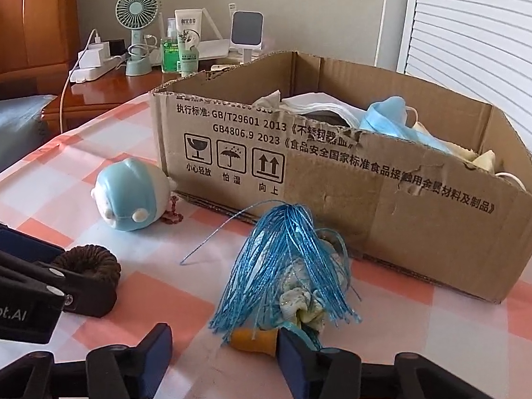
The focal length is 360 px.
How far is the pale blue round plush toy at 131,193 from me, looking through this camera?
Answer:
20.7cm.
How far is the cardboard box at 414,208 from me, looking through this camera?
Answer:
17.1cm.
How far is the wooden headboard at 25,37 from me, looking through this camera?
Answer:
65.6cm.
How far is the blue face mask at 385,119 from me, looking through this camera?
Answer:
21.1cm.
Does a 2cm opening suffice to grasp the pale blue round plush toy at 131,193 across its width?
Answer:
No.
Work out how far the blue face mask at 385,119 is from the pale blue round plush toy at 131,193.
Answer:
17.0cm.
